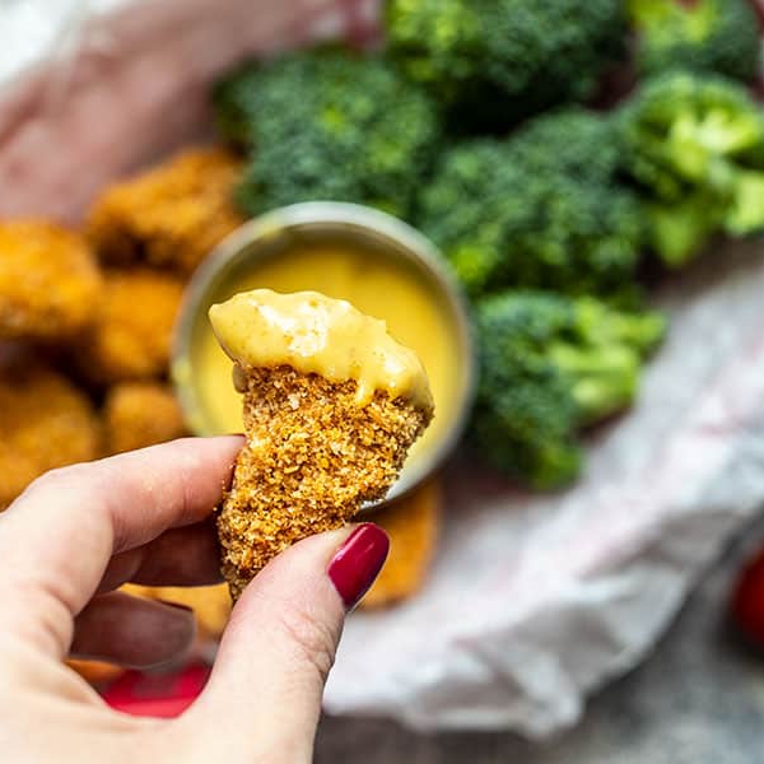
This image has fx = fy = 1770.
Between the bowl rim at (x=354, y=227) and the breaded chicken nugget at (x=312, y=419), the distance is twelve centimetres.
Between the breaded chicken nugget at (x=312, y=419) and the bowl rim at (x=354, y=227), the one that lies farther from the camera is the bowl rim.
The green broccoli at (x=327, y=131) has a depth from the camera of forty-five centimetres.
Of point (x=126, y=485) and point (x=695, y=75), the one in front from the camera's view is point (x=126, y=485).
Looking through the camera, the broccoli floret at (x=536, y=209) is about forty-five centimetres away.
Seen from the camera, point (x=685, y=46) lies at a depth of forty-five centimetres.
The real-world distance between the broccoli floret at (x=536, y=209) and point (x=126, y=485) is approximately seventeen centimetres.
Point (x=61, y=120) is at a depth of forty-six centimetres.
